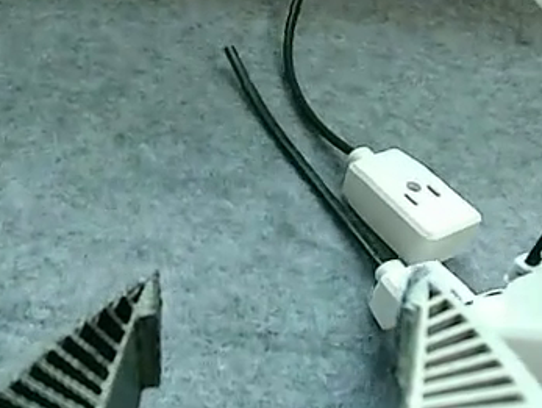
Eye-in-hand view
Input: Can you see whether pixel [146, 200] or pixel [177, 68] is farther from the camera?
Output: Pixel [177, 68] lies farther out.
Input: Tell me the distance between the camera and pixel [42, 85].
Output: Maybe 0.304 metres.
Input: Please compute the straight-line distance between pixel [42, 85] and pixel [42, 89].
Output: Roughly 0.003 metres in a straight line.
